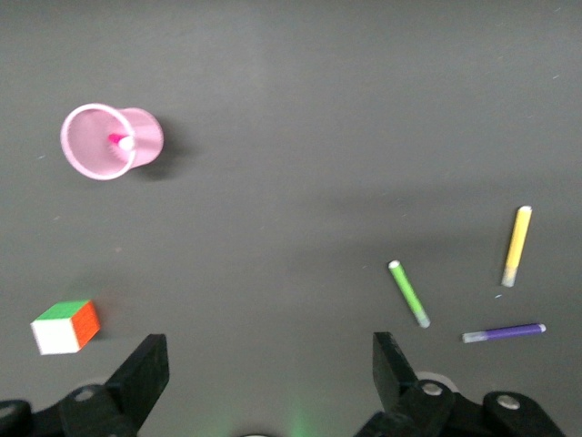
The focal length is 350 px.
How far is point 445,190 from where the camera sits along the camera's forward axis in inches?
20.73

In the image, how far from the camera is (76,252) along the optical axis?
568mm

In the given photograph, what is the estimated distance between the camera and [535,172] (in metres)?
0.515

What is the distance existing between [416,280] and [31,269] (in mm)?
635

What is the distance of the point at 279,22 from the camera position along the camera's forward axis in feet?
1.522

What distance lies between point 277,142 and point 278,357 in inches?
14.59

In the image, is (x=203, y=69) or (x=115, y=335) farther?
(x=115, y=335)

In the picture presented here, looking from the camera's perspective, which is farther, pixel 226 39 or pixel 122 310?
pixel 122 310

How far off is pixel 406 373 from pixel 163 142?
488 mm

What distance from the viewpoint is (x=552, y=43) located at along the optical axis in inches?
18.26

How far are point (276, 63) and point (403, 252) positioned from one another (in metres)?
0.339

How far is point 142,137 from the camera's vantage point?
0.451m

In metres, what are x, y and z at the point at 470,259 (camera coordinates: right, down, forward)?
(0.281, 0.058, 0.557)

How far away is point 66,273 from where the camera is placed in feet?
1.902

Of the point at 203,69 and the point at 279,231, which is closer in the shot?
the point at 203,69

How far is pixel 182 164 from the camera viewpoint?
523 mm

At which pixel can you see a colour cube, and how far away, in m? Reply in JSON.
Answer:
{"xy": [66, 326], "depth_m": 0.545}

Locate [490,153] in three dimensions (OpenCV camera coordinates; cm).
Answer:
(28.6, -10.0, 50.9)
